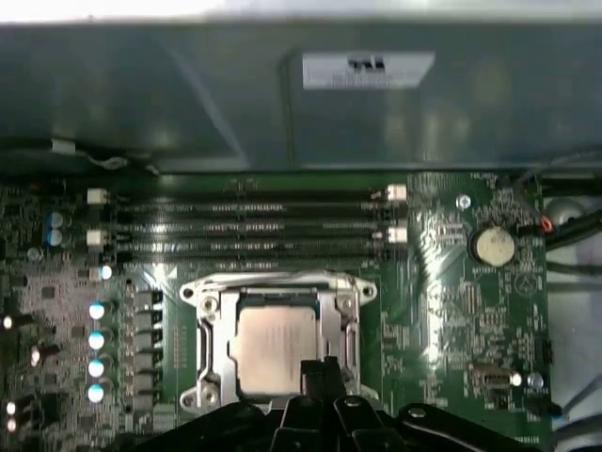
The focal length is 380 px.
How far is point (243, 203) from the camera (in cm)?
19.6
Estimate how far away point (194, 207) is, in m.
0.20
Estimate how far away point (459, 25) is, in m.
0.07
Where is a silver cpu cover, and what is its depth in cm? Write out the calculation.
Position in the image: (261, 322)
Edges: (197, 344), (359, 339)
Size in pixels = sqrt((359 - 197)^2 + (344 - 339)^2) = 162 px
Real size ≈ 8.3 cm
Distance from the camera = focal length * real size / size in pixels = 380 * 8.3 / 162 = 19.5 cm
